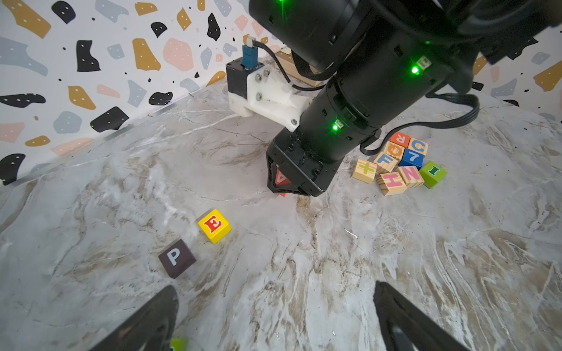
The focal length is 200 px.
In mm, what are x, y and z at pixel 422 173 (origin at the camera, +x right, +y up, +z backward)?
(224, 13, -306)

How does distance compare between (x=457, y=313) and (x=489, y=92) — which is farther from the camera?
(x=489, y=92)

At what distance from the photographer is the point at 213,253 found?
9.73 inches

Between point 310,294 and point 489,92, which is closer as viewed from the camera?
point 310,294

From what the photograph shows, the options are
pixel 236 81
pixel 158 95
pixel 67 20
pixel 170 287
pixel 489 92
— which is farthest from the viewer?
pixel 489 92

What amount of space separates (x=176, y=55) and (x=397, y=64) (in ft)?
1.384

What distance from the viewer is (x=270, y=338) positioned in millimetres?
204

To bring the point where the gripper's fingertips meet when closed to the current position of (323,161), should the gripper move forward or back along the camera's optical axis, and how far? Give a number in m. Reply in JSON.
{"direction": "forward", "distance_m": 0.098}

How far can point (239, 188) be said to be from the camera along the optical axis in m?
0.299

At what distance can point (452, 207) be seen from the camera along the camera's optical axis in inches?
11.51

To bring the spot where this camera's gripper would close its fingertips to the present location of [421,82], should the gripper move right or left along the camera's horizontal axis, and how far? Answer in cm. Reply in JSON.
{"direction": "right", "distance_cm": 8.5}

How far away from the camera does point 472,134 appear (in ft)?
1.241

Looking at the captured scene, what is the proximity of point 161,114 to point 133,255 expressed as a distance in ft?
0.842

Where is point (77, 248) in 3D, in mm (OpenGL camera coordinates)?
(-250, -76, -246)

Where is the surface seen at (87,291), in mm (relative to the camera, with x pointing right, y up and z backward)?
(-214, -114, -221)

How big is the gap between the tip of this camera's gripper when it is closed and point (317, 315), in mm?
154

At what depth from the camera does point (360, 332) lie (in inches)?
8.23

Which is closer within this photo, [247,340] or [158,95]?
[247,340]

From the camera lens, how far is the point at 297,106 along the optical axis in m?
0.203

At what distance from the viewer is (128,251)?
246mm

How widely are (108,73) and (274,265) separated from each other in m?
0.397

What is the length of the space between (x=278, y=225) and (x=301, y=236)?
34 millimetres

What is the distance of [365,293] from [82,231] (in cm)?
36.3

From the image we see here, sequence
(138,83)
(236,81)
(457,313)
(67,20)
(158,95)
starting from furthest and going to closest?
(158,95)
(138,83)
(67,20)
(457,313)
(236,81)

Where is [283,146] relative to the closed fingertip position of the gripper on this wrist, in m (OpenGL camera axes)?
(0.005, 0.081, -0.086)

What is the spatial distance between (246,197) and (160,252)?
125mm

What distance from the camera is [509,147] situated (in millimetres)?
362
